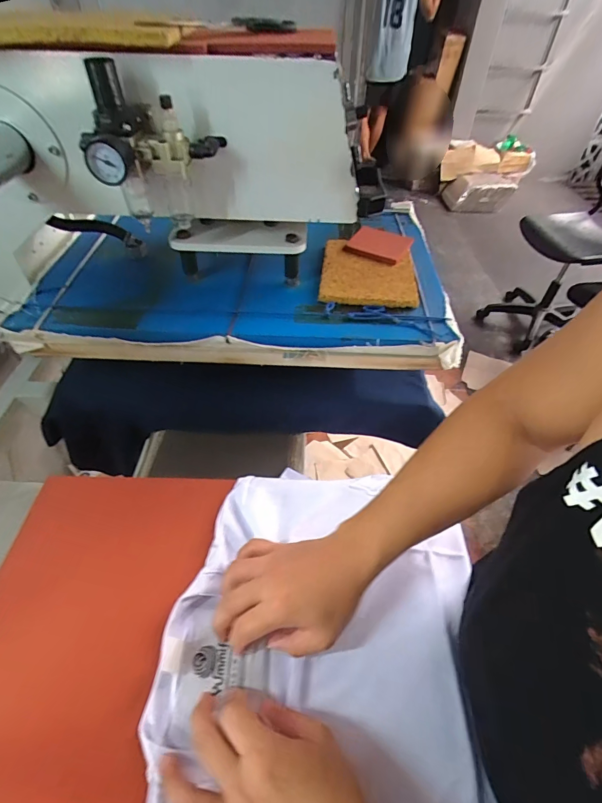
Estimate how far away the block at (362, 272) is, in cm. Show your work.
Endpoints: (321, 269), (416, 280)
Physical size ≈ 14.5 cm
Apparent size = sqrt((416 - 321)^2 + (280 - 269)^2) = 96 px
Focal length ≈ 380 px
Distance from the camera = focal length * physical size / apparent size = 380 * 14.5 / 96 = 57.4 cm
